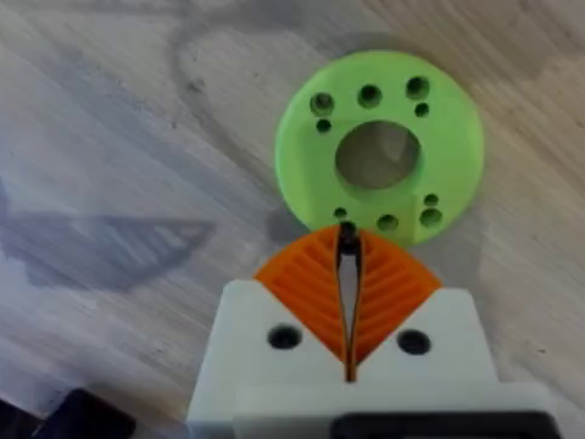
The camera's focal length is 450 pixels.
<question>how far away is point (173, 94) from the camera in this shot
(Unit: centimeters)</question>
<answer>20.5 cm</answer>
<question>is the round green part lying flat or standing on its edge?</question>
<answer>lying flat</answer>
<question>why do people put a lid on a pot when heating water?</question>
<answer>the lid keeps heat in so the water boils faster.</answer>
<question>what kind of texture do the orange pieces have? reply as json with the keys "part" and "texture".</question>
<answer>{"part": "orange pieces", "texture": "ribbed"}</answer>
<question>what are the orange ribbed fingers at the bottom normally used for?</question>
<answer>they're normally used for gripping and holding objects.</answer>
